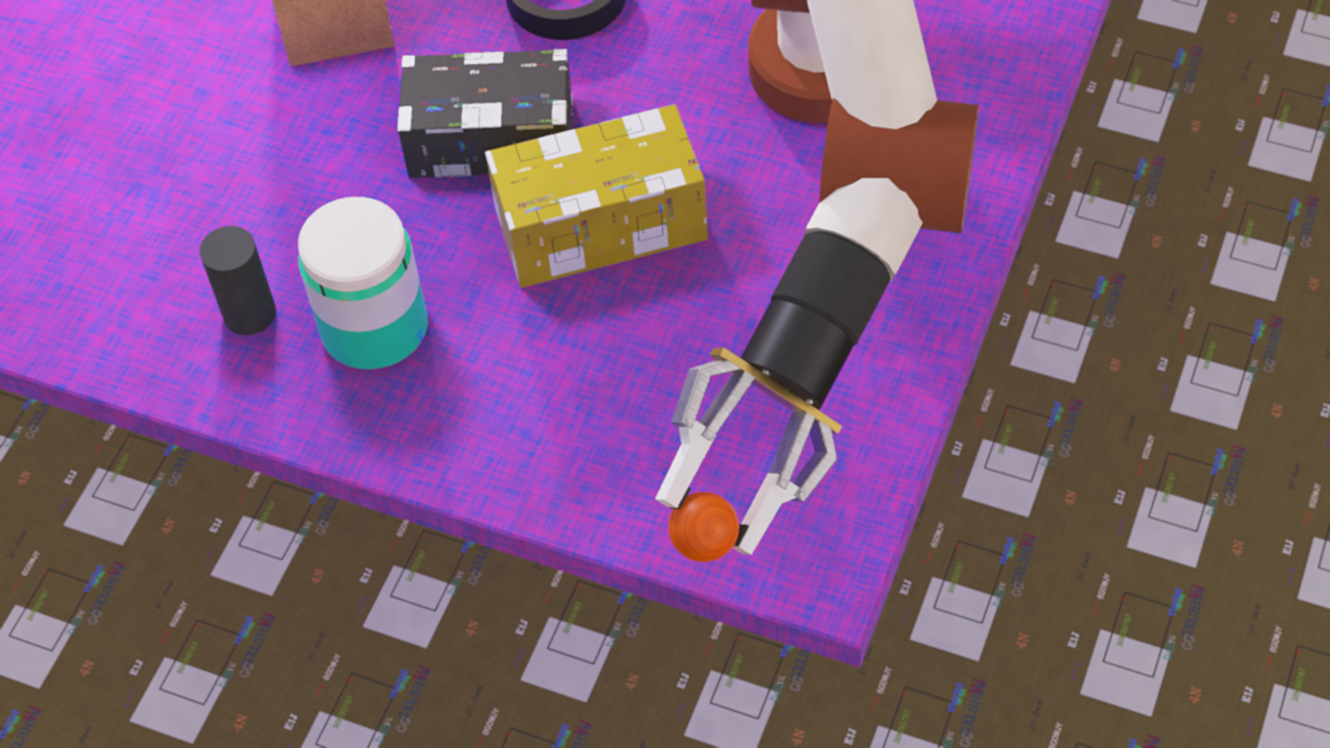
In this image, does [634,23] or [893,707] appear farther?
[893,707]

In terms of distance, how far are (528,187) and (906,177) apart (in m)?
0.308

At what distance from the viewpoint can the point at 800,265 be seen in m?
1.406

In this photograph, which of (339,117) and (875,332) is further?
(339,117)

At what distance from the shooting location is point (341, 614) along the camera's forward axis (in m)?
2.403

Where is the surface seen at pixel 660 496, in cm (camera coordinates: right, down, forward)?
(-0.3, 7.4, 137.6)

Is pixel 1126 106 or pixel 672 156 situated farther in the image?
pixel 1126 106

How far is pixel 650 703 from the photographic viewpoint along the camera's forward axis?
233.0 cm

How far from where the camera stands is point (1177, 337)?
2545 millimetres

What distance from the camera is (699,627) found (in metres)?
2.375

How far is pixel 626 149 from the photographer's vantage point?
5.283 ft

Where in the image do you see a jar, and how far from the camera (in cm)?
[362,283], 151.7 cm

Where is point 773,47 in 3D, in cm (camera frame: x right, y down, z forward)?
(8.1, -24.2, 170.1)

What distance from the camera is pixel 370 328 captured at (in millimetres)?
1555

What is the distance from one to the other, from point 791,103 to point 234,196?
416 mm

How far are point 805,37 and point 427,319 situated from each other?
0.341m

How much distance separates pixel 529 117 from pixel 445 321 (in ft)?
0.526

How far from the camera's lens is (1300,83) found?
273.6 centimetres
